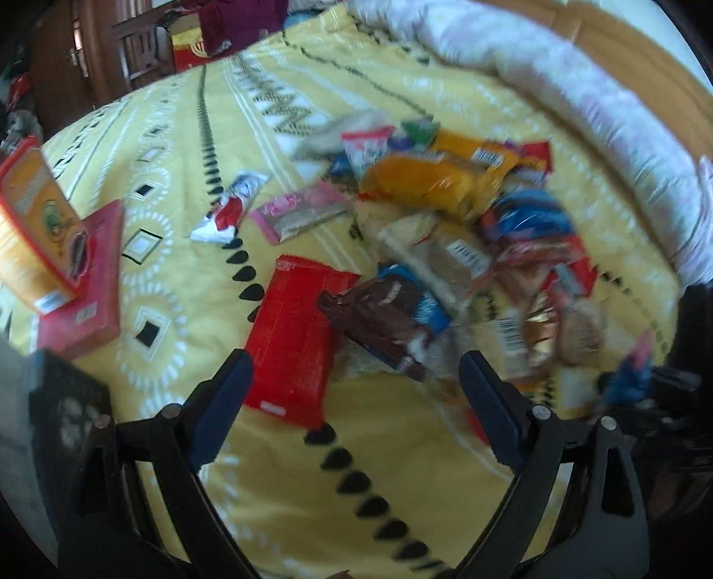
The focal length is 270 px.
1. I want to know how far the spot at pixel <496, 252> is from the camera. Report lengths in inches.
About 6.7 inches.
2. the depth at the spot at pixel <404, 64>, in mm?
About 512 millimetres.
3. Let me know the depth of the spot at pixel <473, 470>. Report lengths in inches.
About 4.8 inches.
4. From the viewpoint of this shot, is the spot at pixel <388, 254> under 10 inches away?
Yes.
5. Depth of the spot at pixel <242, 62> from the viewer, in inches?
About 23.6 inches.
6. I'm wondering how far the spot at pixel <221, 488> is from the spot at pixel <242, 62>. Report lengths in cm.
About 98.8 centimetres.
